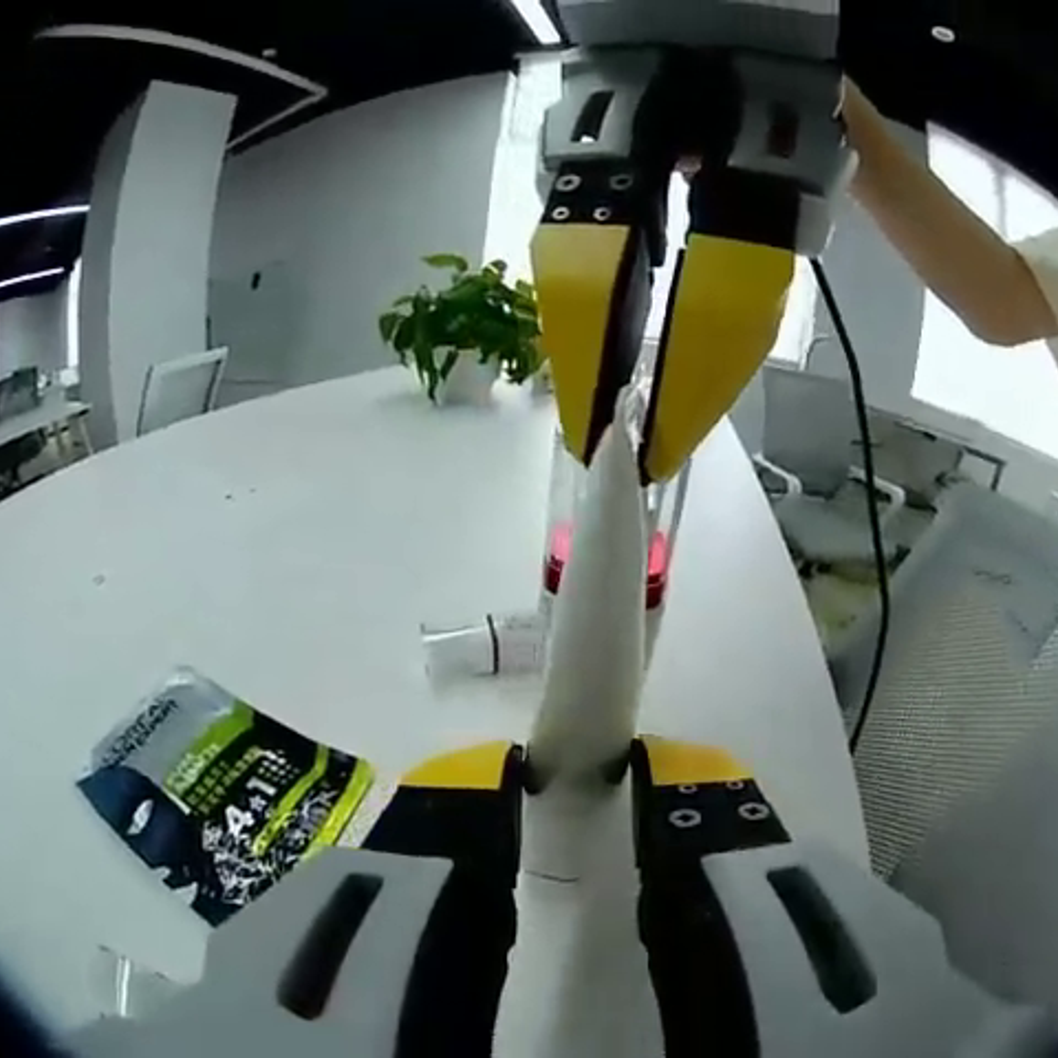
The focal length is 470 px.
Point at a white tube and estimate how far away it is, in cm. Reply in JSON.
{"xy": [591, 629], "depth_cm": 8.1}
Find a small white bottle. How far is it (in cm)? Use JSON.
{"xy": [479, 646], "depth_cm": 25.1}
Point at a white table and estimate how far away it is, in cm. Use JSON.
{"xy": [186, 552], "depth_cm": 32.5}
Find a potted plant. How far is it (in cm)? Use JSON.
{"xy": [459, 329], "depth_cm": 85.1}
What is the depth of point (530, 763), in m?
0.103
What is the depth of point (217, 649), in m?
0.233
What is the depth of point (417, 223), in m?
2.139
